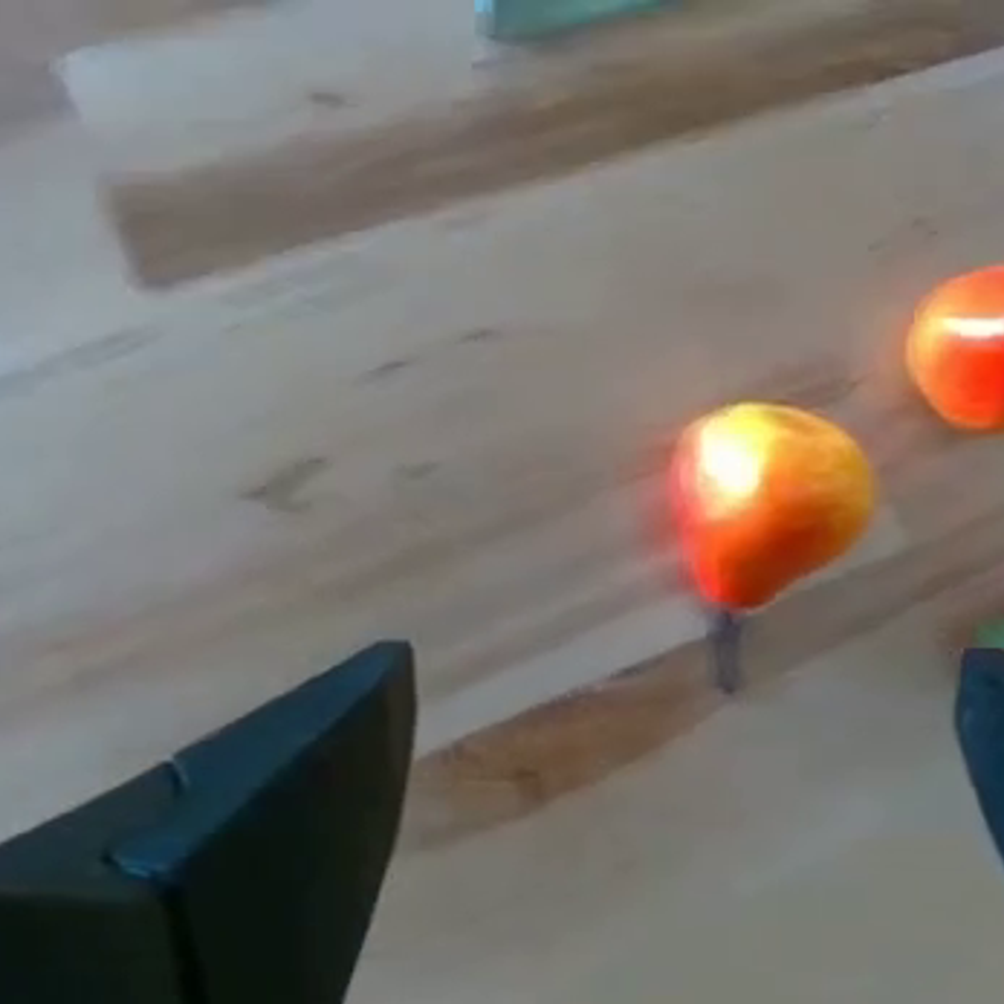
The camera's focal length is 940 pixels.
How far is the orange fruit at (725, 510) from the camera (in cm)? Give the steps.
Actual size ≈ 2.9 cm
Edges: (669, 465), (806, 577)
Size in the image = √((806 − 669)² + (577 − 465)²) = 177 px
Depth = focal length × actual size ÷ size in the image = 940 × 2.9 ÷ 177 = 15.4 cm
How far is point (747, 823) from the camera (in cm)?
16.4
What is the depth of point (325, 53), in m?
0.164
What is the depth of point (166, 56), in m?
0.159
